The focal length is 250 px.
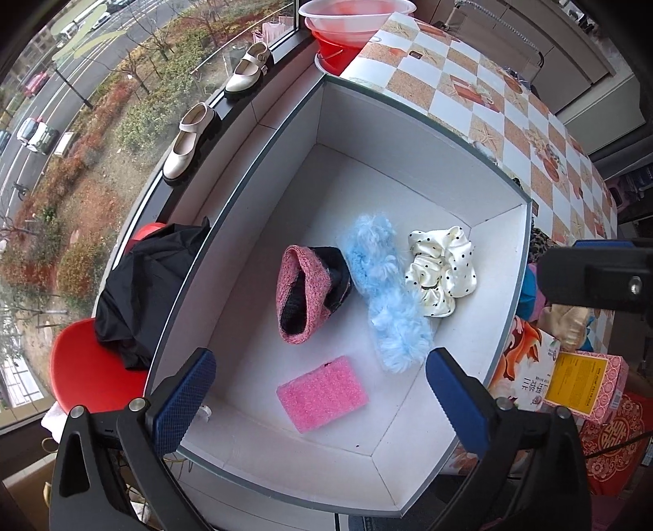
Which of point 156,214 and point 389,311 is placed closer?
point 389,311

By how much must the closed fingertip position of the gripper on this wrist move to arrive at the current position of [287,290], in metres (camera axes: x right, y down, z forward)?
(-0.023, -0.027, 0.041)

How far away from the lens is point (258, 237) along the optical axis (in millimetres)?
221

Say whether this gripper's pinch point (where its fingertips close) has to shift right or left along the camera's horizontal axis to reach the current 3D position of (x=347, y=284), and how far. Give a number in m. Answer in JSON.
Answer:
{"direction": "right", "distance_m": 0.022}

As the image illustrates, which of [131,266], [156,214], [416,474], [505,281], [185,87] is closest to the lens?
[416,474]

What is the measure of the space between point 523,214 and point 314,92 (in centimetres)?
19.8

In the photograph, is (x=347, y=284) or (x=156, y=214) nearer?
(x=347, y=284)

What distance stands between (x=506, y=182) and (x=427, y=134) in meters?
0.079

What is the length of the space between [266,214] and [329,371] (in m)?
0.145

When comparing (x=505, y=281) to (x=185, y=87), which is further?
(x=185, y=87)

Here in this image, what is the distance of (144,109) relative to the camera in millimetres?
1308

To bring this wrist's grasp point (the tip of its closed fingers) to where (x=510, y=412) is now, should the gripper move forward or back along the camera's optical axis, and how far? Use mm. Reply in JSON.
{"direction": "back", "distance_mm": 76}

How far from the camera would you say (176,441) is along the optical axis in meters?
0.061

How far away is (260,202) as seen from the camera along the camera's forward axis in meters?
0.180

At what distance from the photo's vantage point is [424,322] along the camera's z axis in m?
0.200

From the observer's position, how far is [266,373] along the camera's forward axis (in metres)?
0.216

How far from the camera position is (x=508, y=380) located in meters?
0.170

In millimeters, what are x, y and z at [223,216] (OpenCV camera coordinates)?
(-55, -35, 131)

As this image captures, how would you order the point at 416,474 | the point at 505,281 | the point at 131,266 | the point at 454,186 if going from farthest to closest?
the point at 131,266
the point at 454,186
the point at 505,281
the point at 416,474

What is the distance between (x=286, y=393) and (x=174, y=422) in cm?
14.5

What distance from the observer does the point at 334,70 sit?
2.394 ft

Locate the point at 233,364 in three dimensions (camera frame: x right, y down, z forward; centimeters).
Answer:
(-8.1, 8.0, 21.4)

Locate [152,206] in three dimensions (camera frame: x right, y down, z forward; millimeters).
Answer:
(-474, -204, 572)

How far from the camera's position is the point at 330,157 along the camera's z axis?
239 mm

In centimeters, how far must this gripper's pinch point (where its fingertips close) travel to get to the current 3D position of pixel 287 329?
4.9

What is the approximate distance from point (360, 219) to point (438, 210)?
0.119m

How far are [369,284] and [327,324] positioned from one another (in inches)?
2.32
